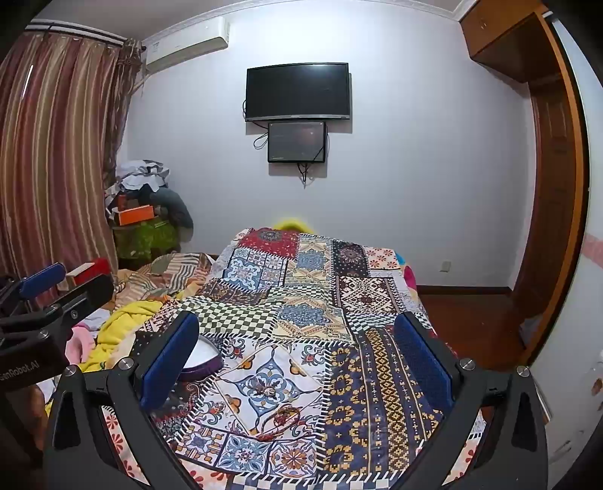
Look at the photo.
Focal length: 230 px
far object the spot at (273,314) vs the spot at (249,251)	The spot at (249,251).
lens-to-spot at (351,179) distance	5 ft.
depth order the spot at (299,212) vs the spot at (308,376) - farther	The spot at (299,212).
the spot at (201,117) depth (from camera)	5 ft.
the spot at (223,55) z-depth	4 ft.
